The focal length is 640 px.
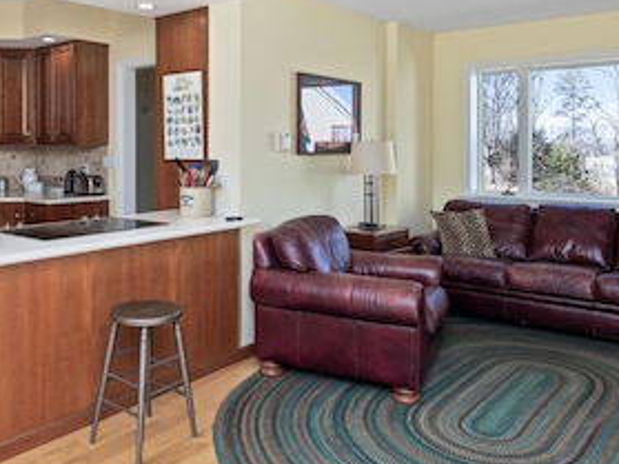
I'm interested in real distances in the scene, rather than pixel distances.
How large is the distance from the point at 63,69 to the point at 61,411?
3256 mm

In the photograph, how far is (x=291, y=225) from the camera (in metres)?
3.77

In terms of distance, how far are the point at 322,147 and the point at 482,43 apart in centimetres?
205

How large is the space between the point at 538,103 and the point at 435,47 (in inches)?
40.3

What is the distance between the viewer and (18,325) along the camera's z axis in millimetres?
2666

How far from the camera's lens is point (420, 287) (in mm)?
3247

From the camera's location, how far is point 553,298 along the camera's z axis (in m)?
4.51

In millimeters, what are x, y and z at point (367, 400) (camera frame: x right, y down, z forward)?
(269, 829, 3368)

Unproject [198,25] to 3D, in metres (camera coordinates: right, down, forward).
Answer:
(-0.71, -1.32, 3.88)

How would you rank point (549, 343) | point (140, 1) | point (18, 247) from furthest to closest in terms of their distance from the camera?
1. point (549, 343)
2. point (140, 1)
3. point (18, 247)

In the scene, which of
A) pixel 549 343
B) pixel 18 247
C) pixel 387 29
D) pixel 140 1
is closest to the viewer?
pixel 18 247

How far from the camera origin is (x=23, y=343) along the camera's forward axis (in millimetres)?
2692

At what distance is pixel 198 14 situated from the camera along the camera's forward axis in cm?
386

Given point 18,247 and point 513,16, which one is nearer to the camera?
point 18,247

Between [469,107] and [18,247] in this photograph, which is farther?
[469,107]

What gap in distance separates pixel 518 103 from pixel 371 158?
1.66 metres

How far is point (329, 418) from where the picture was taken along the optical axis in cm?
316

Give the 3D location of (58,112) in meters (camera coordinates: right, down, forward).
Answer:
(-2.15, -1.03, 5.17)

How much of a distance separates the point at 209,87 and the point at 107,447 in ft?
6.96

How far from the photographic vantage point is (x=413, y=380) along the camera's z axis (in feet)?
10.9

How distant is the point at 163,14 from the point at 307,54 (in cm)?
102

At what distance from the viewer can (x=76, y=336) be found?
292 cm

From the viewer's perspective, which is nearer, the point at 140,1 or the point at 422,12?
the point at 140,1
